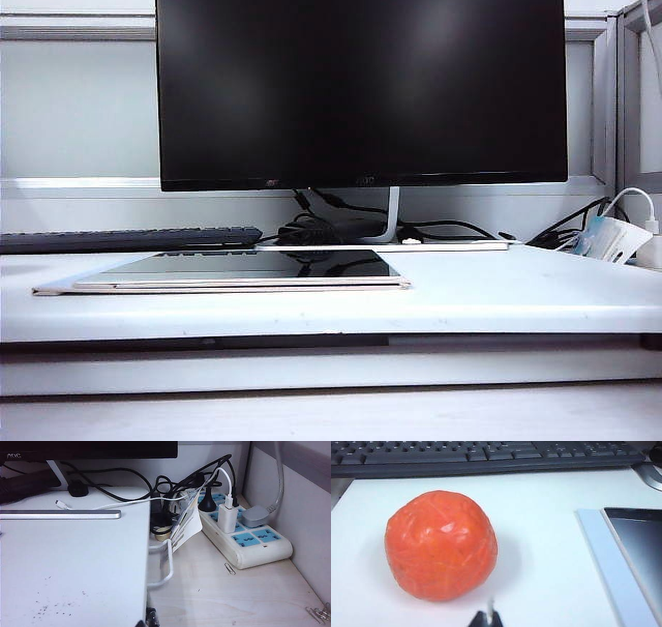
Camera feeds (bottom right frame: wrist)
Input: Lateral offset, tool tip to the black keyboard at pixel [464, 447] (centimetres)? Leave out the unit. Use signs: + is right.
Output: -6.5
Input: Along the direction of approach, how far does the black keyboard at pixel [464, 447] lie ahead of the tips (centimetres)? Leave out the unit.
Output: 32.4
